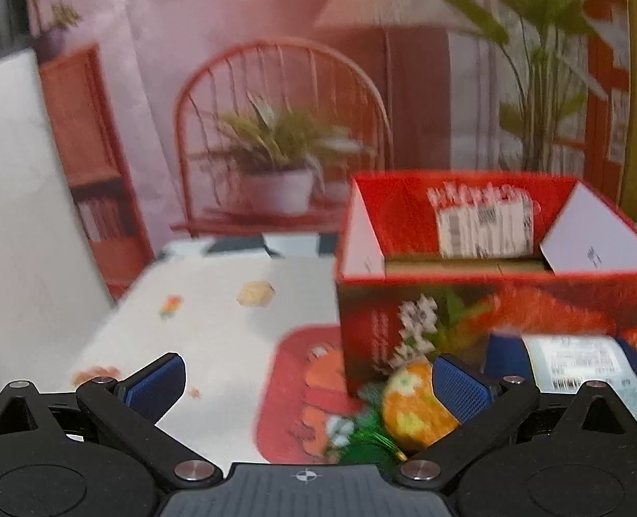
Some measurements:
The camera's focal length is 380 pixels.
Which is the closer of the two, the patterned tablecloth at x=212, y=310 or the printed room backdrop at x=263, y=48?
The patterned tablecloth.
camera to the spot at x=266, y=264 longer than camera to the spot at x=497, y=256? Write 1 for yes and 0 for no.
1
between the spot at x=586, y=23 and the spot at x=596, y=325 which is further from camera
The spot at x=586, y=23.
